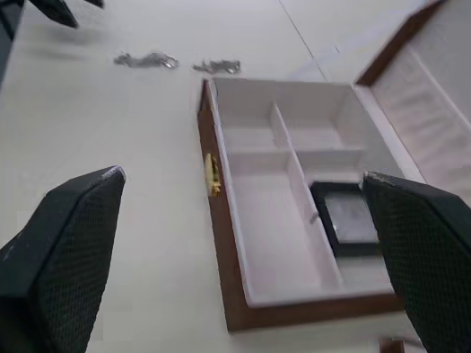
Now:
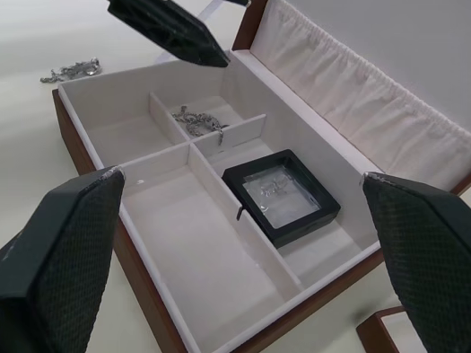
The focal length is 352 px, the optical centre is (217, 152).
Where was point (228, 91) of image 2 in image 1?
[339, 118]
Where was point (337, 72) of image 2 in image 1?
[442, 130]
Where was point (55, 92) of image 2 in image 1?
[205, 82]
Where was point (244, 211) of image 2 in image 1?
[318, 218]
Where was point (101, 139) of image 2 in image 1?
[225, 127]
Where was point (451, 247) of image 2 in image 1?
on the gripper
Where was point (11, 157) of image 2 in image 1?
[159, 120]
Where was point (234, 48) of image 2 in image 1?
[357, 83]
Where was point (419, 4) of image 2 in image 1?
out of view
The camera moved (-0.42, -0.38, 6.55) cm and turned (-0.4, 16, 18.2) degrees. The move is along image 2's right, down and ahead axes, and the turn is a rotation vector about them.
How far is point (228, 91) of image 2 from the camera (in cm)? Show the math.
Same point in image 1: (339, 118)
Lens distortion: small
Without the rotation = (339, 118) rotated by (0.4, -16, -18.2) degrees = (222, 98)
Shift in y = 98 - 91 = 7 px, too small to triangulate
Depth by eye ≈ 35.9 cm
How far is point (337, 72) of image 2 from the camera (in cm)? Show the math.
Same point in image 1: (442, 130)
Lens distortion: too large to triangulate
Depth by eye ≈ 28.1 cm
